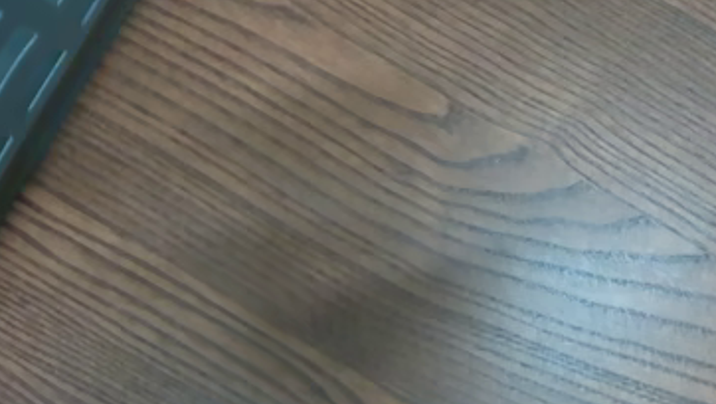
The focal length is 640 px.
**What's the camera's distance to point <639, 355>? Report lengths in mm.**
266 mm

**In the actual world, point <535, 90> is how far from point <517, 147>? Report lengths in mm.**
27 mm

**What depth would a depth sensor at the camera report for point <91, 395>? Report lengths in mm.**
284 mm

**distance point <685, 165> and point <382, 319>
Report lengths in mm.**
151 mm

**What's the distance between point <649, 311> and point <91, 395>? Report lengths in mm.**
243 mm

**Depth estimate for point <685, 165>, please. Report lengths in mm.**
272 mm

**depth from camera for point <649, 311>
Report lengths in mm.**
267 mm

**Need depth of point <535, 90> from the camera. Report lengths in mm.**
281 mm

